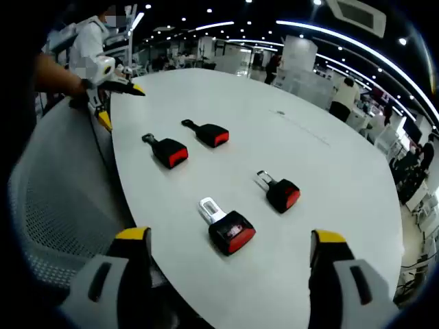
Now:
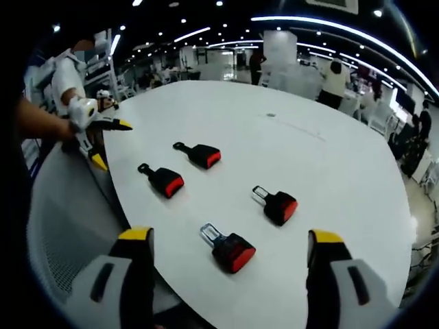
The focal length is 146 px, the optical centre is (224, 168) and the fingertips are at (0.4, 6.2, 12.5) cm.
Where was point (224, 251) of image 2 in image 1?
[222, 229]
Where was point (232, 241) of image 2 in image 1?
[232, 219]
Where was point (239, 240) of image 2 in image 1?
[239, 219]
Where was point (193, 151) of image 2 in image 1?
[201, 129]
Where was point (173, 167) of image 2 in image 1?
[179, 139]
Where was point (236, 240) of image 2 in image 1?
[236, 219]
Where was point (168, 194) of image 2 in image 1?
[170, 164]
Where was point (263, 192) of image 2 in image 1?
[267, 177]
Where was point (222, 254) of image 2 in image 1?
[219, 232]
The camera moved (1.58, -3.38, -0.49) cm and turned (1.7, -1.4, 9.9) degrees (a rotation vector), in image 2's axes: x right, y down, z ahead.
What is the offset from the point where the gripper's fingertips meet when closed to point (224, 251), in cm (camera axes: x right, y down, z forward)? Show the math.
In image 1: (222, 229)
Lens distortion: too large to triangulate
Depth by eye ~ 17.1 cm
Right of the camera ~ 0.0 cm
Down from the camera ~ 11.2 cm
Offset = (right, down, depth) - fingertips = (0.0, 11.2, 17.1) - (0.4, 6.2, 12.5) = (-0.4, 5.0, 4.6) cm
Would the fingertips close on that exact spot? no
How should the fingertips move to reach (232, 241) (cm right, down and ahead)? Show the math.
In image 1: (232, 219)
Lens distortion: too large to triangulate
Depth by eye ~ 18.1 cm
Right of the camera ~ 1.1 cm
Down from the camera ~ 10.1 cm
Offset = (right, down, depth) - fingertips = (1.1, 10.1, 18.1) - (0.4, 6.2, 12.5) = (0.7, 3.9, 5.6) cm
Would the fingertips close on that exact spot? no
